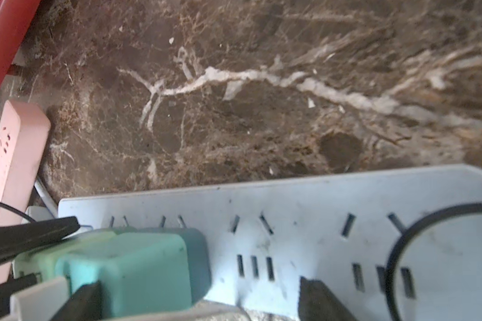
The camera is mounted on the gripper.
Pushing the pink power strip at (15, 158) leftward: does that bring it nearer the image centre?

no

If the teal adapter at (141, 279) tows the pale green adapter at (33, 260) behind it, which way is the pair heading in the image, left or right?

right

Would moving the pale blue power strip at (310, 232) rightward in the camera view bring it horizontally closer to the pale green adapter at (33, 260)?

no

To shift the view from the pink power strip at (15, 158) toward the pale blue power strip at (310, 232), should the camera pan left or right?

right

